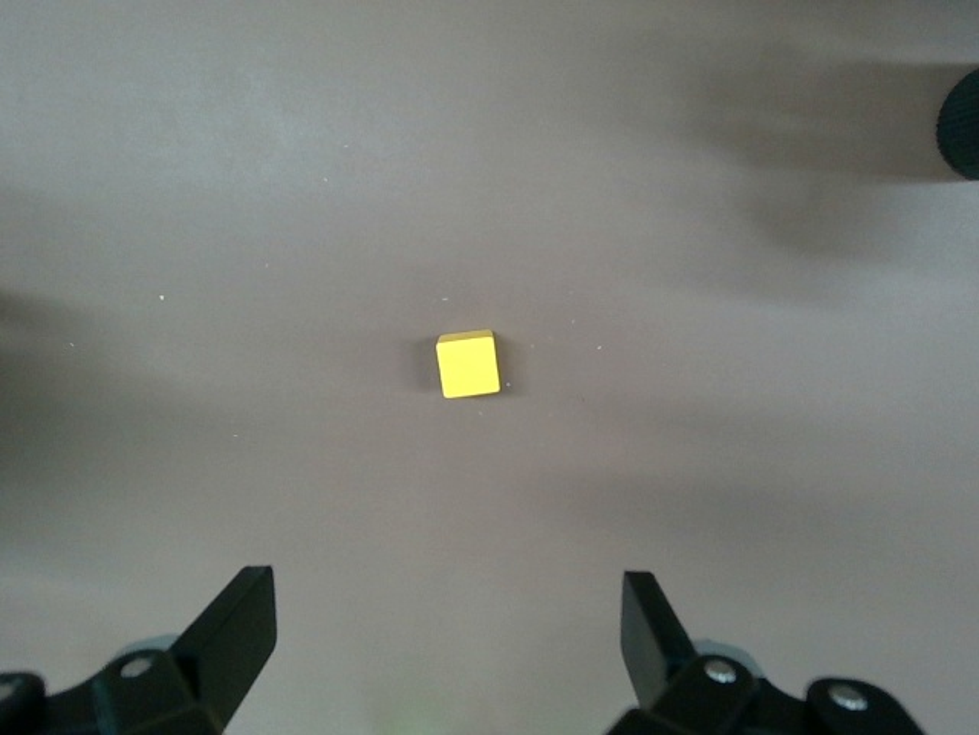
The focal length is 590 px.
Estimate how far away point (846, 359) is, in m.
0.557
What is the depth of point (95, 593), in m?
0.618
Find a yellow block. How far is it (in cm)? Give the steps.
Pixel: (467, 352)
Opposite edges: (463, 332), (471, 396)
Span in the image = √((471 − 463)² + (396 − 332)²) = 64 px
True span ≈ 5.6 cm
Depth = focal length × true span ÷ span in the image = 590 × 5.6 ÷ 64 = 51.6 cm
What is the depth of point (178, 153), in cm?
52.1
